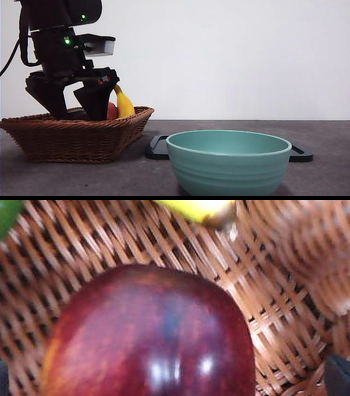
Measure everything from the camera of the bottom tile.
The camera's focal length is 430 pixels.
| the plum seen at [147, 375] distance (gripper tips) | 16 millimetres. |
